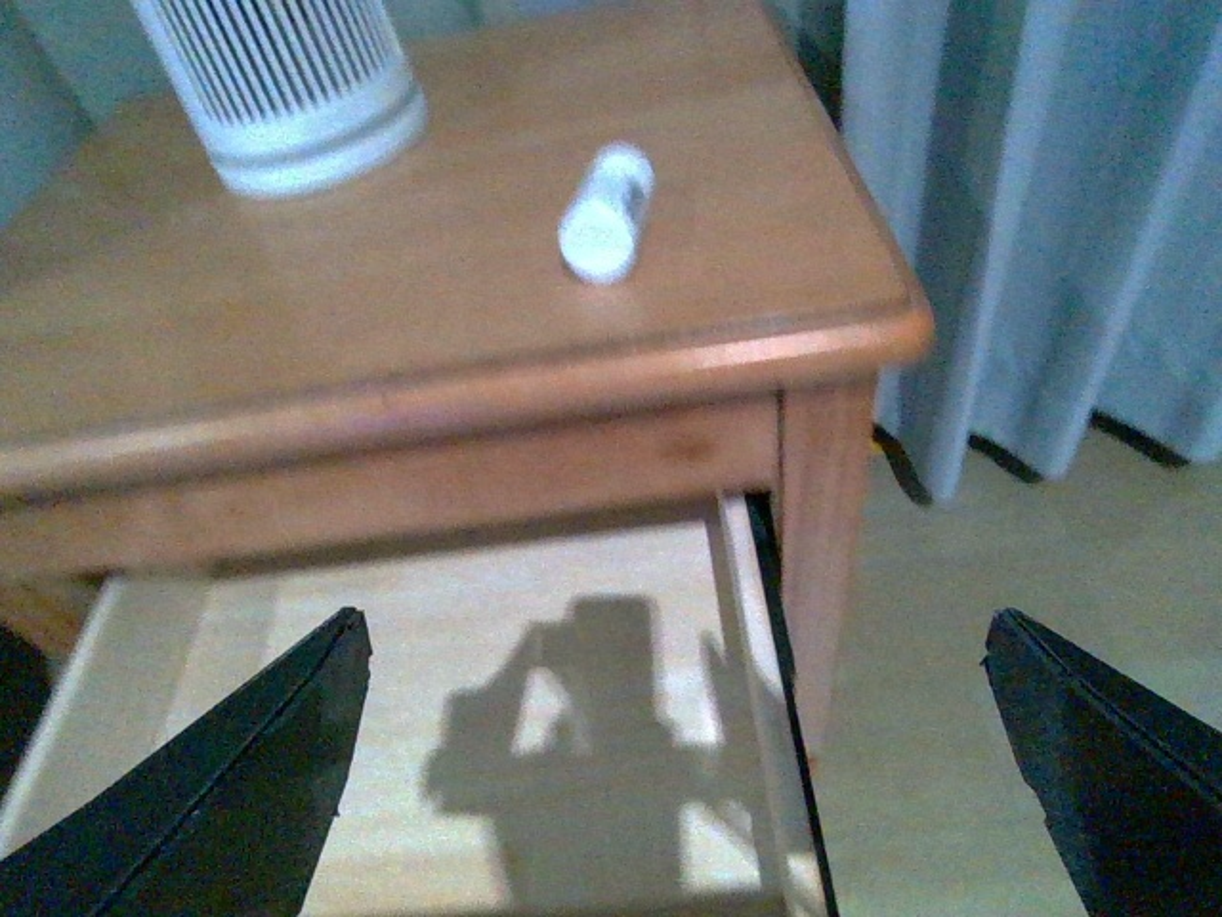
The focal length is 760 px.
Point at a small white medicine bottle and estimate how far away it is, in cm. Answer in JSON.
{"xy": [606, 213], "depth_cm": 29.1}
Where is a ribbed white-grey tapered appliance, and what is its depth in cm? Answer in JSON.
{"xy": [281, 86], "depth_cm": 38.2}
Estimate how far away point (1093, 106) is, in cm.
56.5
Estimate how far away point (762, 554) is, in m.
0.357
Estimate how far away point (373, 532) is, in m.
0.357
